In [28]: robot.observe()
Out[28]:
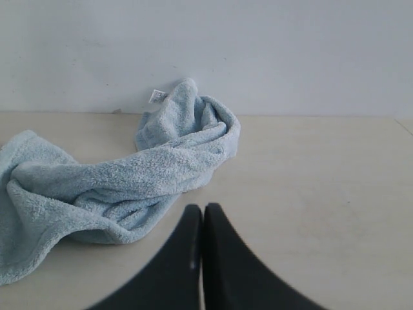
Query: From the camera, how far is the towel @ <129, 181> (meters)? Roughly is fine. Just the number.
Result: 0.37
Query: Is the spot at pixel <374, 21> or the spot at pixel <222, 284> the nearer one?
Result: spot at pixel <222, 284>
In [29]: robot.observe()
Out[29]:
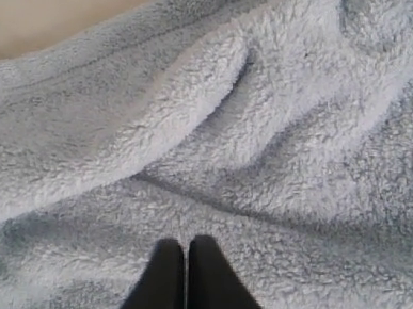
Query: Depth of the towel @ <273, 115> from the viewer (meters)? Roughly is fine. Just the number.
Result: 0.23
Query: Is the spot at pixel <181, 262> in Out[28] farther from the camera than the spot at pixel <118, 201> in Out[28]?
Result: No
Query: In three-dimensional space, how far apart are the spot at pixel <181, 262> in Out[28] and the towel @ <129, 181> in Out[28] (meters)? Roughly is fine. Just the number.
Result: 0.30
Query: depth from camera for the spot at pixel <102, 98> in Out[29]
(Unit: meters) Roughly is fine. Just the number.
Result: 0.25
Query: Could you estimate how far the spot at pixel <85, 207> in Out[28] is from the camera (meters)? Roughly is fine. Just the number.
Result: 0.37
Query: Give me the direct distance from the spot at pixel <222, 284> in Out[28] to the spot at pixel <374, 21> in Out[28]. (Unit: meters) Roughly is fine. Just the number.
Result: 0.63
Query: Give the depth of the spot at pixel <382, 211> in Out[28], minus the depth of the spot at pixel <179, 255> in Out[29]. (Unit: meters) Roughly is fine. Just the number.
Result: 0.31
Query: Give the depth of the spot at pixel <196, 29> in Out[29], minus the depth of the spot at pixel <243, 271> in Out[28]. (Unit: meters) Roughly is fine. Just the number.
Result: 0.17
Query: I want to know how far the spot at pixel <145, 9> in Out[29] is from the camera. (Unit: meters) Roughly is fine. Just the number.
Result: 0.25
